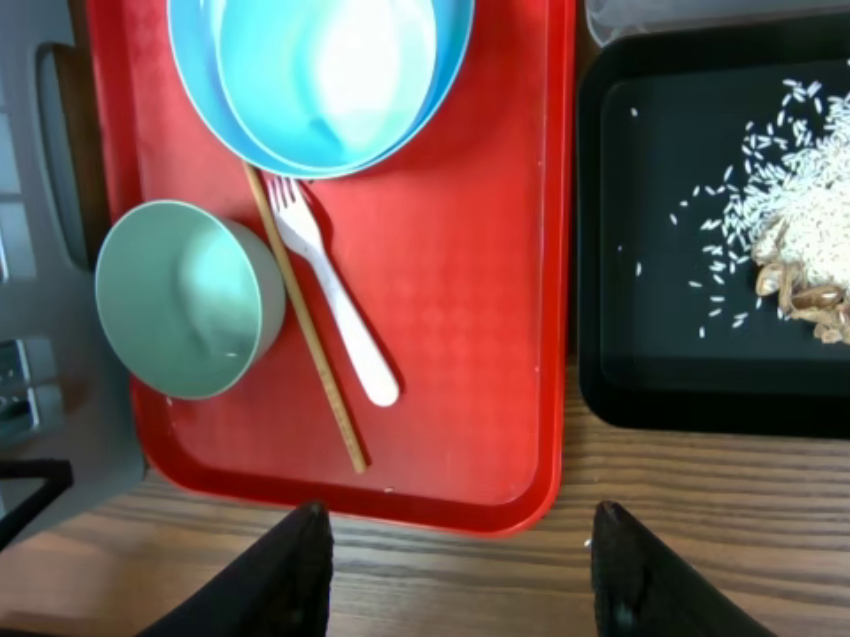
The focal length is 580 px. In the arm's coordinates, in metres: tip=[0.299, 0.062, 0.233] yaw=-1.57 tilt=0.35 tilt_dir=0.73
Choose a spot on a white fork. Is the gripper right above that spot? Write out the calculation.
White fork: pixel (298, 227)
Spot straight below the gripper: (560, 314)
Offset right in the picture ~ -0.160 m
Offset up in the picture ~ 0.045 m
Picture right, in the arm's axes = (cos(yaw), sin(yaw)) = (cos(-1.57), sin(-1.57)) = (0.001, -1.000)
Picture up, in the arm's axes = (-sin(yaw), cos(yaw)) = (1.000, 0.001)
Move = offset right * picture right + offset up * picture up = -0.160 * (0.001, -1.000) + 0.045 * (1.000, 0.001) = (0.045, 0.160) m
Target = tip + move = (0.299, 0.062) + (0.045, 0.160) = (0.344, 0.222) m
Distance to move = sqrt(0.045**2 + 0.160**2) = 0.166 m
Lined up (within 0.02 m)? 0.166 >= 0.02, so no
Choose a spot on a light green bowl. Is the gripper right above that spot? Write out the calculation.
Light green bowl: pixel (188, 275)
Spot straight below the gripper: (560, 314)
Offset right in the picture ~ -0.246 m
Offset up in the picture ~ 0.013 m
Picture right, in the arm's axes = (cos(yaw), sin(yaw)) = (cos(-1.57), sin(-1.57)) = (0.001, -1.000)
Picture up, in the arm's axes = (-sin(yaw), cos(yaw)) = (1.000, 0.001)
Move = offset right * picture right + offset up * picture up = -0.246 * (0.001, -1.000) + 0.013 * (1.000, 0.001) = (0.013, 0.246) m
Target = tip + move = (0.299, 0.062) + (0.013, 0.246) = (0.312, 0.308) m
Distance to move = sqrt(0.013**2 + 0.246**2) = 0.246 m
Lined up (within 0.02 m)? 0.246 >= 0.02, so no
